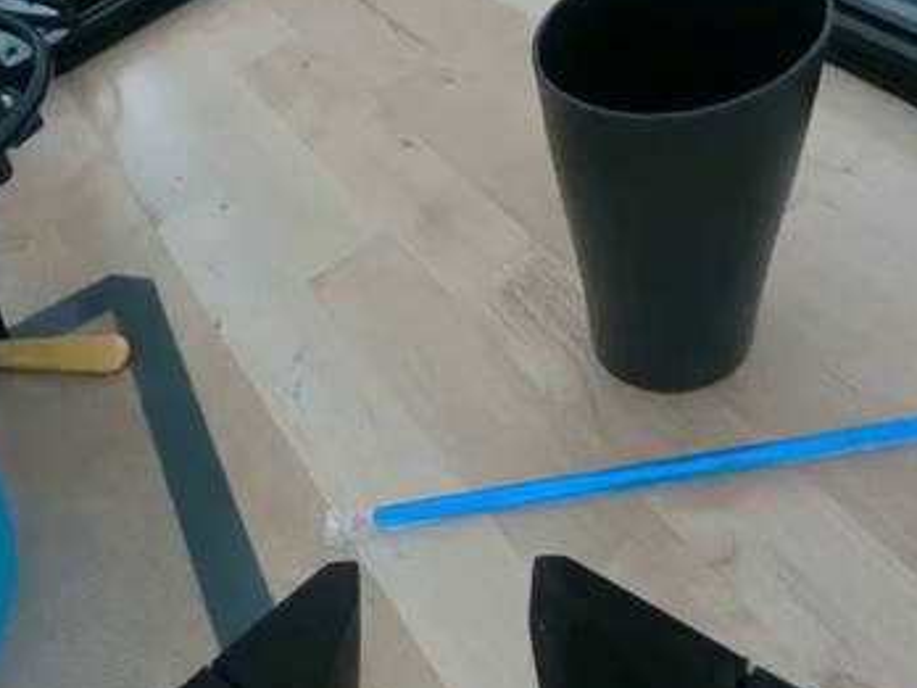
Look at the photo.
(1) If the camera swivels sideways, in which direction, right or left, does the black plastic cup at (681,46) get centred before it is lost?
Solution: right
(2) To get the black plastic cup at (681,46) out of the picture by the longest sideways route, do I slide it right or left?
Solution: left
